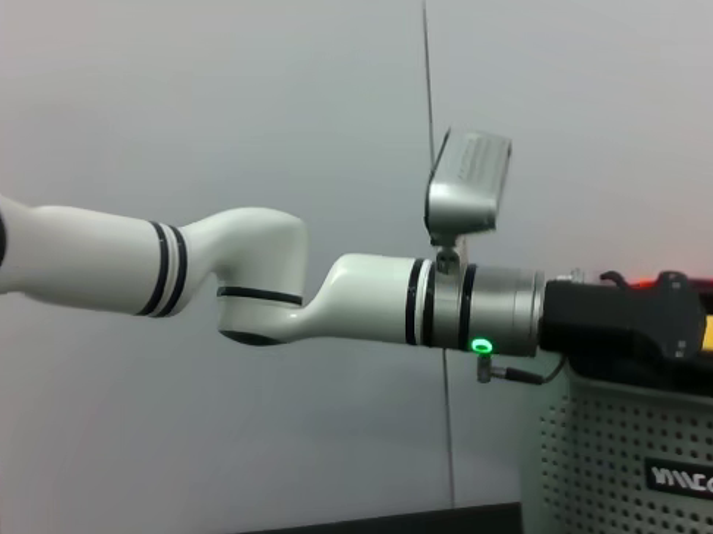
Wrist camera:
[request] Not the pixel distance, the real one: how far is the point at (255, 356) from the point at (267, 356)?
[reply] 1.0 centimeters
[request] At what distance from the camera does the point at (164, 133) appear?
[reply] 76.9 centimeters
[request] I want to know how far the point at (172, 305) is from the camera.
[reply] 53.7 centimeters
